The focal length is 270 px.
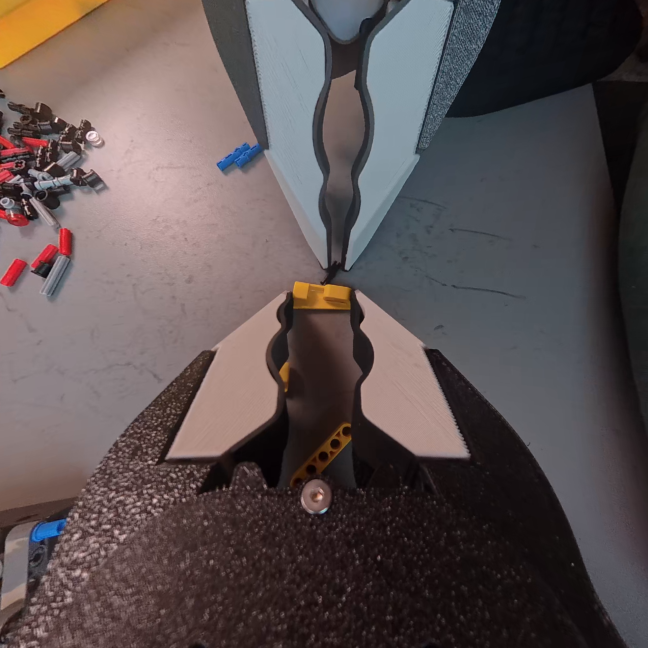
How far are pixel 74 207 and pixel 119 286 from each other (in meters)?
0.061

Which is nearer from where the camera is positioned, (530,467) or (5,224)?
(530,467)

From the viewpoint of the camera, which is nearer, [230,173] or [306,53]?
[306,53]

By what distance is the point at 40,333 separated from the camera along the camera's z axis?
147 mm

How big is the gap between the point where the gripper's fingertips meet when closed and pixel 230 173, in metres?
0.103

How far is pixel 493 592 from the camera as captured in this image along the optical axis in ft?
0.135

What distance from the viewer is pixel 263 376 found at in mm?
84

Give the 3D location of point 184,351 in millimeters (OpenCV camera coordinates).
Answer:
(-76, 15, 147)

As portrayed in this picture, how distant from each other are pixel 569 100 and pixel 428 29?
18.7 cm

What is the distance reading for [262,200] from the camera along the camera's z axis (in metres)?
0.169

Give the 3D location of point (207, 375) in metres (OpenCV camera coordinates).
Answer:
(-0.036, 0.016, 0.084)

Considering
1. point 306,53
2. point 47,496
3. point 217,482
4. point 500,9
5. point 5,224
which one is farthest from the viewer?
point 500,9

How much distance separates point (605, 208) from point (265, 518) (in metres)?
0.251

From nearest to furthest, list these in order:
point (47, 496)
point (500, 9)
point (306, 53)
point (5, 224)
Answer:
1. point (306, 53)
2. point (47, 496)
3. point (5, 224)
4. point (500, 9)

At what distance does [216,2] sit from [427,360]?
0.433ft

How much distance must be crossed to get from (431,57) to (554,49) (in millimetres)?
167

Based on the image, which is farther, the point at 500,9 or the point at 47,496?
the point at 500,9

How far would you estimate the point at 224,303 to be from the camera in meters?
0.154

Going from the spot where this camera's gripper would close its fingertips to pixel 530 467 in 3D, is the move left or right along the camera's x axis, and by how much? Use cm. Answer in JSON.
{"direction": "right", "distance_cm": 4.6}

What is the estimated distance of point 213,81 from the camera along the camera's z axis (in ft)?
0.623

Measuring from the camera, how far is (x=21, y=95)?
18.3 centimetres

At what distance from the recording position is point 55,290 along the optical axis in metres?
0.153

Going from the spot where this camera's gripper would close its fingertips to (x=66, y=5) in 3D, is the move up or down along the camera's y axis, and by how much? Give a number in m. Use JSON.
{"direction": "up", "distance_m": 0.205}

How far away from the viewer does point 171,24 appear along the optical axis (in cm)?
20.1

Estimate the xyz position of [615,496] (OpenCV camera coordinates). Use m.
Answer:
(0.144, 0.085, 0.134)

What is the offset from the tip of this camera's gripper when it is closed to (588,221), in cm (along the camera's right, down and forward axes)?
(16.6, -5.0, 1.8)

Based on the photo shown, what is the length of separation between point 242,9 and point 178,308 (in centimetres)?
12.5
